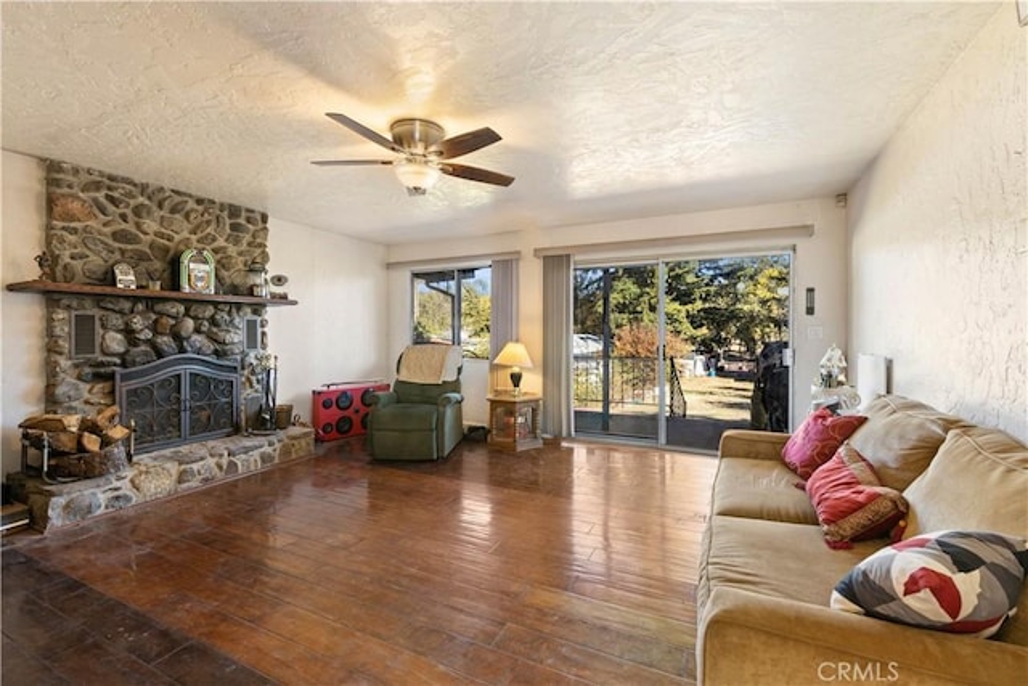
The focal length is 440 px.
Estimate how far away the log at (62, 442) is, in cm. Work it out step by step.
Edge pixels: (48, 440), (78, 440)
True span ≈ 19.4 cm
Span in pixels = 78 - 48 = 30 px
Distance from the camera = focal length × true span / span in pixels = 440 × 19.4 / 30 = 284.5 cm
